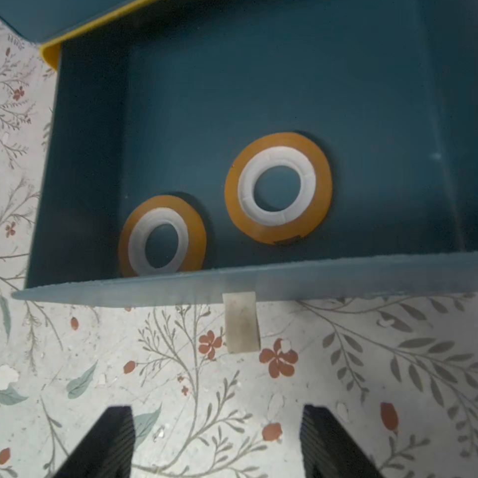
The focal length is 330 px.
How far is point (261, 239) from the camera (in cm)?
17.1
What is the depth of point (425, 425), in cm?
13.1
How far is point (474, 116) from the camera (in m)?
0.120
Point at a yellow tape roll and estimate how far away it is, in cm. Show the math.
Position in the image: (287, 149)
Endpoints: (278, 133), (278, 244)
Size in pixels = 244 - 133 = 111 px
Actual size ≈ 5.5 cm
Distance from the camera = focal length · actual size / size in pixels = 330 · 5.5 / 111 = 16.4 cm
